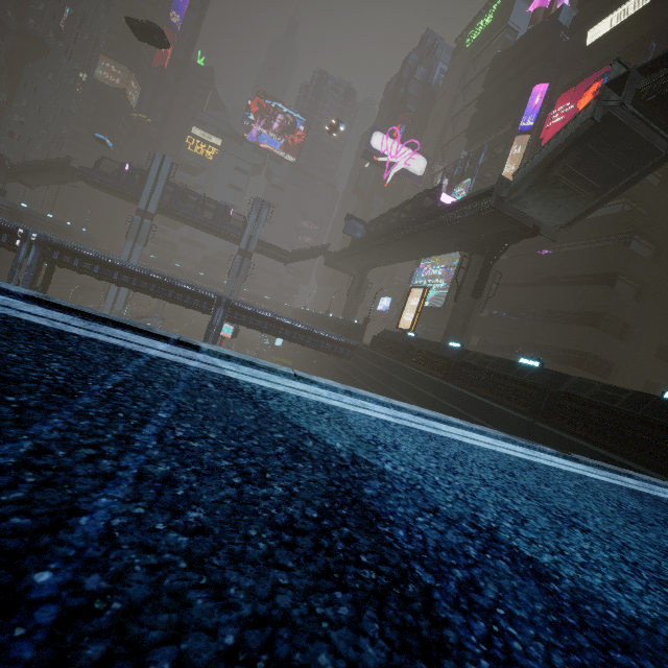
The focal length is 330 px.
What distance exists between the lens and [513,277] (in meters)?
31.0

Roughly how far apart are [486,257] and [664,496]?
22.2 m

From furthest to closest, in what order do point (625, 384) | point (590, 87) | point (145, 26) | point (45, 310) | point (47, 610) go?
1. point (145, 26)
2. point (590, 87)
3. point (625, 384)
4. point (45, 310)
5. point (47, 610)

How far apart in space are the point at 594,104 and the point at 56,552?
22013 millimetres

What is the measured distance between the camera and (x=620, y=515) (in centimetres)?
268

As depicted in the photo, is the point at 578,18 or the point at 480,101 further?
the point at 480,101

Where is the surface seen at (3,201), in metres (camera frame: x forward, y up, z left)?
(39.03, 15.43, 38.60)

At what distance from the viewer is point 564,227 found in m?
21.4

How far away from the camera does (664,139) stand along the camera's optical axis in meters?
16.6

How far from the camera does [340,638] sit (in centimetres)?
75

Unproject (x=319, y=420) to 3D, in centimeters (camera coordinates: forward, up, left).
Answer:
(236, -61, 10)

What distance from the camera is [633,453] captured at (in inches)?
419

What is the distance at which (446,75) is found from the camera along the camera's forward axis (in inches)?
3024

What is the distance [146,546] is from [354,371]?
98.0 ft

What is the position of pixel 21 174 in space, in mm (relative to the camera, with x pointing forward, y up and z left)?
(43188, 20582, 40421)

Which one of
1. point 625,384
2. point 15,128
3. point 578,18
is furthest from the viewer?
point 15,128

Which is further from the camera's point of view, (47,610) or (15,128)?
(15,128)

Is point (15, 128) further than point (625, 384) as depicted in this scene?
Yes

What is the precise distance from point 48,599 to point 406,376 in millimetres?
22212

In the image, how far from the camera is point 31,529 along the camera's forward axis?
75cm

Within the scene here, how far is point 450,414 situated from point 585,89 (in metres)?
30.8

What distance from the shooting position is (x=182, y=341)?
3.34m

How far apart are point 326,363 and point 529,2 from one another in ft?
238
